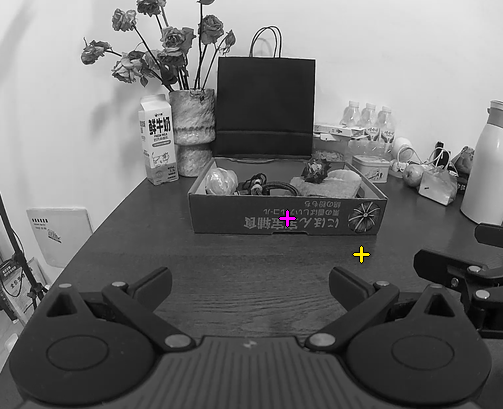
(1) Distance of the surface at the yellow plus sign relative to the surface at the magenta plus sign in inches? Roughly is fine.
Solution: 5 inches
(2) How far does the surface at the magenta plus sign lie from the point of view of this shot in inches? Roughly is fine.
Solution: 15 inches
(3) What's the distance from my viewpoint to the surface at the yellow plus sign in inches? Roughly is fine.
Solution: 14 inches
